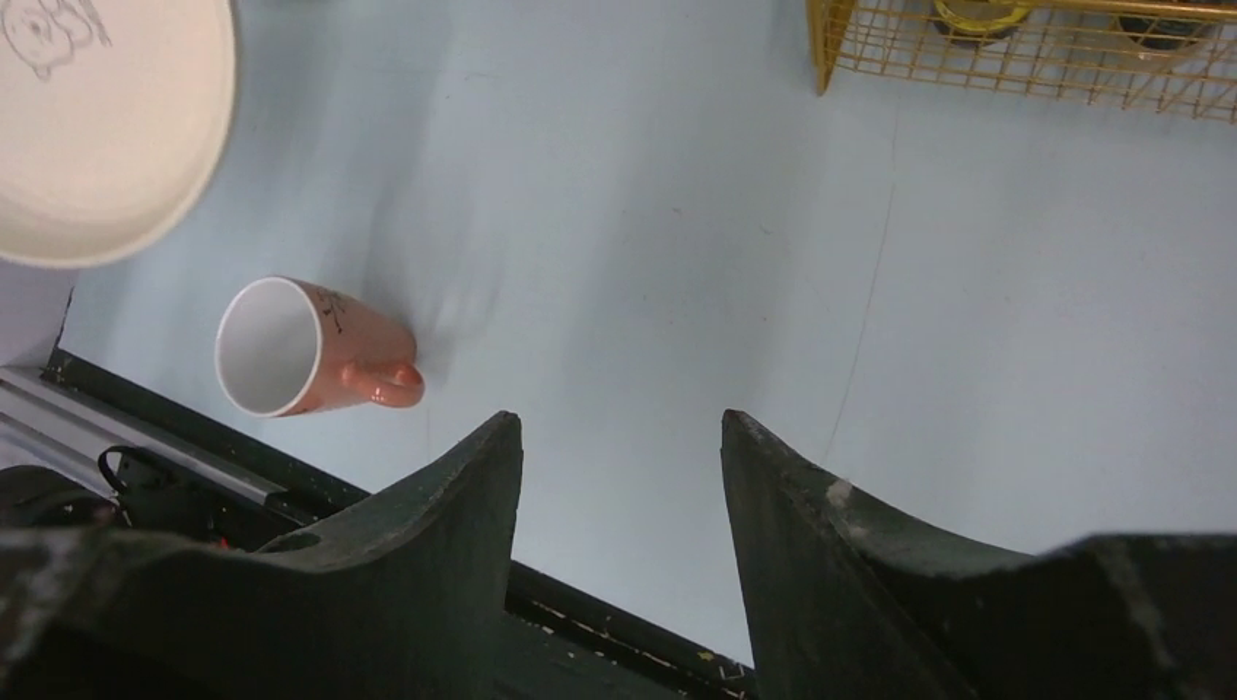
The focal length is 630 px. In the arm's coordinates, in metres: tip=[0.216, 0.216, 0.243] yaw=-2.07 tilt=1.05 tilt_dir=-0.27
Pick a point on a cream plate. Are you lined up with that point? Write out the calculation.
Cream plate: pixel (117, 66)
Spot straight below the gripper: (770, 427)
Error right in the image ≈ -0.228 m
Error up in the image ≈ 0.146 m
Image right, in the arm's axes = (cos(yaw), sin(yaw)) = (cos(-2.07), sin(-2.07)) = (-0.479, -0.878)
Image up, in the arm's axes = (-sin(yaw), cos(yaw)) = (0.878, -0.479)
Move = error right · image right + error up · image up = -0.228 · (-0.479, -0.878) + 0.146 · (0.878, -0.479) = (0.237, 0.130) m
Goal = tip + move = (0.216, 0.216) + (0.237, 0.130) = (0.453, 0.346) m
Length of the move = √(0.237² + 0.130²) = 0.270 m
Lined up (within 0.02 m)? 0.270 ≥ 0.02, so no
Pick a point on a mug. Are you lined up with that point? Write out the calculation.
Mug: pixel (324, 343)
Spot straight below the gripper: (770, 427)
Error right in the image ≈ -0.226 m
Error up in the image ≈ 0.045 m
Image right, in the arm's axes = (cos(yaw), sin(yaw)) = (cos(-2.07), sin(-2.07)) = (-0.479, -0.878)
Image up, in the arm's axes = (-sin(yaw), cos(yaw)) = (0.878, -0.479)
Move = error right · image right + error up · image up = -0.226 · (-0.479, -0.878) + 0.045 · (0.878, -0.479) = (0.148, 0.177) m
Goal = tip + move = (0.216, 0.216) + (0.148, 0.177) = (0.364, 0.393) m
Length of the move = √(0.148² + 0.177²) = 0.231 m
Lined up (within 0.02 m)? 0.231 ≥ 0.02, so no
